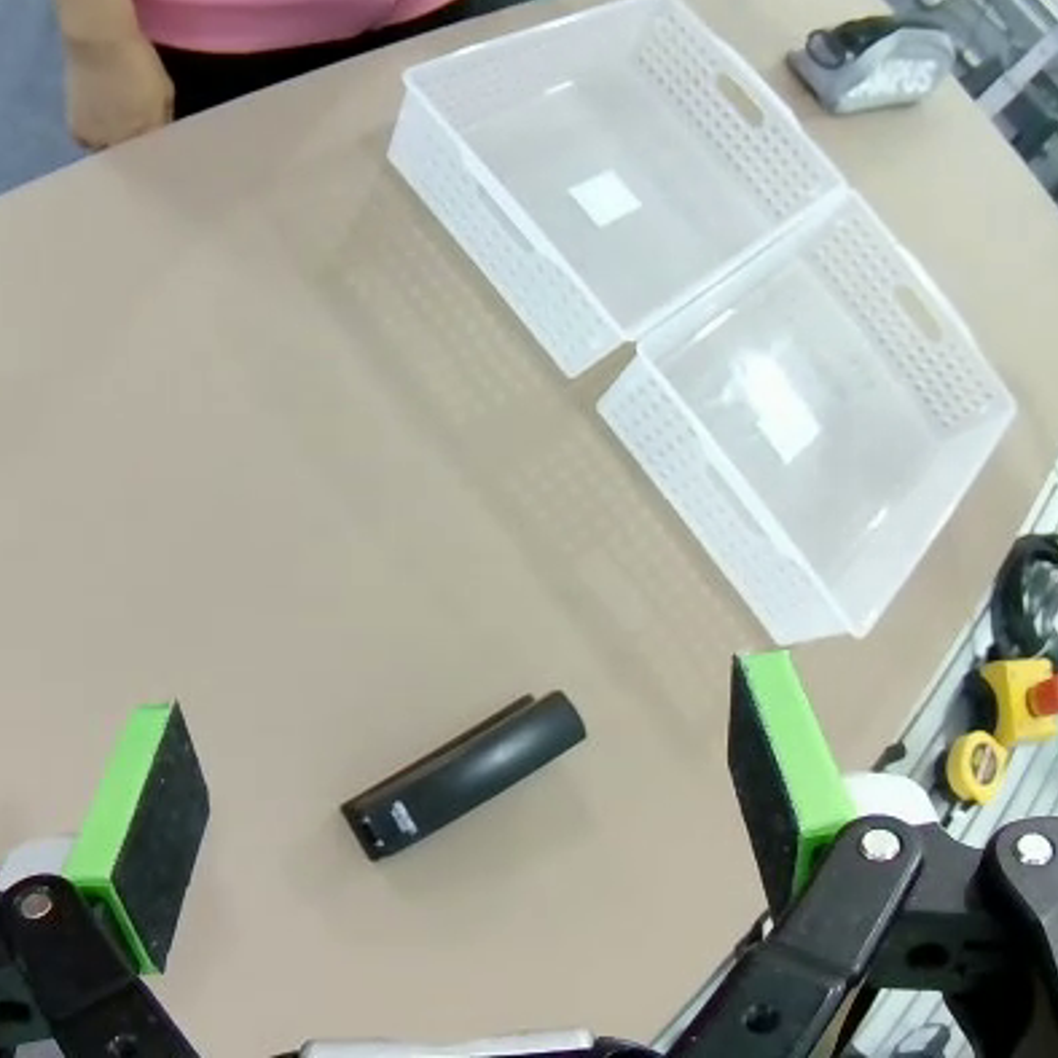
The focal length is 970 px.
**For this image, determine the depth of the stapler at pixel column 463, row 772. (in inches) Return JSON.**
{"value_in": 17.2}

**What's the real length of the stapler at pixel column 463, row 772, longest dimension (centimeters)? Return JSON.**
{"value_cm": 12.1}

